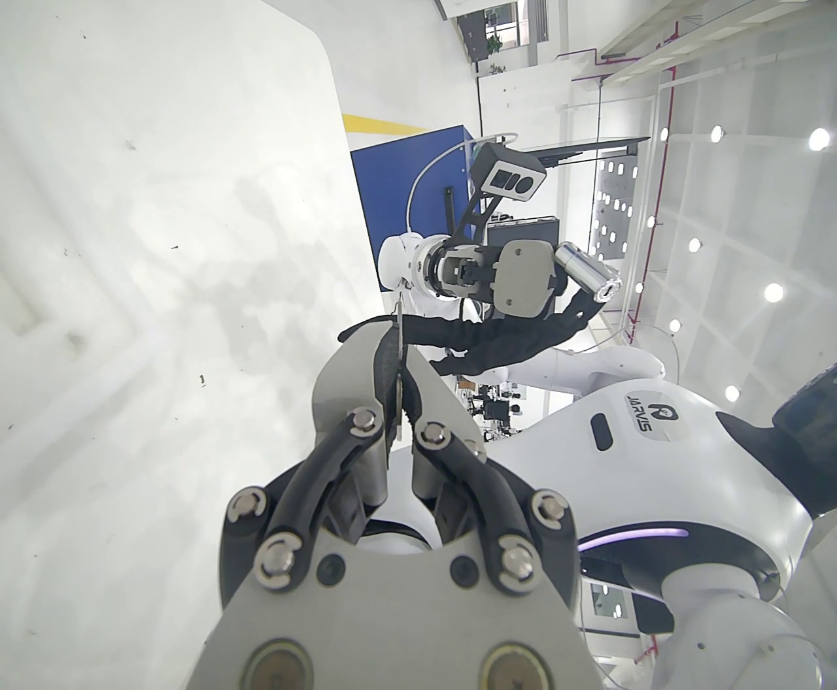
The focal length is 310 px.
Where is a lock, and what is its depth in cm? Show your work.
Position in the image: (588, 276)
Edge pixels: (561, 243), (613, 294)
Span in pixels = sqrt((613 - 561)^2 + (294 - 243)^2) = 73 px
Real span ≈ 5.4 cm
Distance = focal length * real span / span in pixels = 310 * 5.4 / 73 = 22.9 cm
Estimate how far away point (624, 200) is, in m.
5.660
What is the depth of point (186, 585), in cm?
26.8
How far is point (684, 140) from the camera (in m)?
4.822
